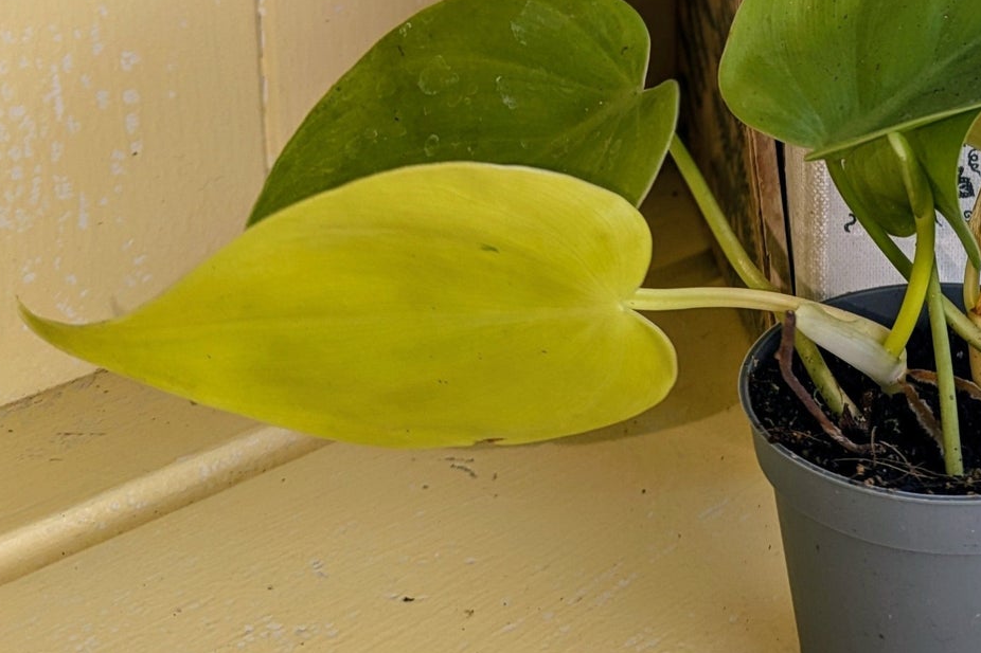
Give me the longest visible dimension of the chartreuse leaf seen at (x=408, y=314).

8.8 cm

Please determine how far apart the gray plastic nursery pot seen at (x=955, y=573) and the potted plant seen at (x=554, y=309) are.

8.2 cm

Estimate how far from the lens the pot rim seen at (x=963, y=496) is.

39.7 cm

